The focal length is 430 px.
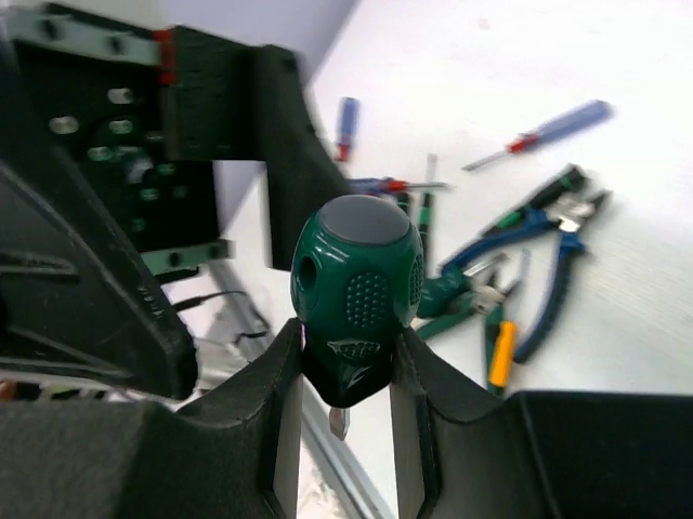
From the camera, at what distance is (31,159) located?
0.319ft

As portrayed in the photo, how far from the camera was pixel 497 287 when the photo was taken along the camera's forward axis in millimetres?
368

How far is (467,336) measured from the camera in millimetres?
372

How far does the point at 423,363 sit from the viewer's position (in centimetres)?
9.9

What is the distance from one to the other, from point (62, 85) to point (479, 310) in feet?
1.05

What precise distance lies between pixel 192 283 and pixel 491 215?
22.46 inches

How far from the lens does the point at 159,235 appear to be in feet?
0.55

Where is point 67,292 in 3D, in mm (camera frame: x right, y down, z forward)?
(-68, 7, 100)

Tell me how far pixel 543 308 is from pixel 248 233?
19.83 inches

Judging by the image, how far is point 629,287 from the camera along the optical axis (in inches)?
11.74

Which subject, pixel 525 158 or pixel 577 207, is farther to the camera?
pixel 525 158

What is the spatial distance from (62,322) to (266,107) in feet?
0.40

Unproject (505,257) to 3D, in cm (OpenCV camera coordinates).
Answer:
(13.4, -0.4, 37.1)

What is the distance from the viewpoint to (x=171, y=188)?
171 mm

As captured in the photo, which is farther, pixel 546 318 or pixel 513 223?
pixel 513 223

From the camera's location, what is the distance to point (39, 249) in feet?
0.33

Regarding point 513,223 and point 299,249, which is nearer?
point 299,249
